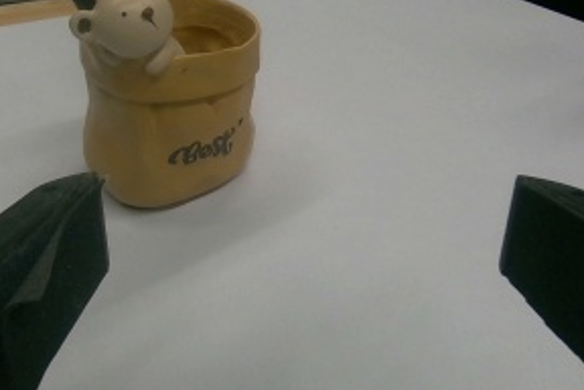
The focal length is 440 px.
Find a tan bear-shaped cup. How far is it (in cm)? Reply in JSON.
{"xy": [167, 45], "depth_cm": 16.3}
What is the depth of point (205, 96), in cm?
18.1
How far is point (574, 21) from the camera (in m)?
0.483
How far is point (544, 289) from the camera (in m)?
0.083
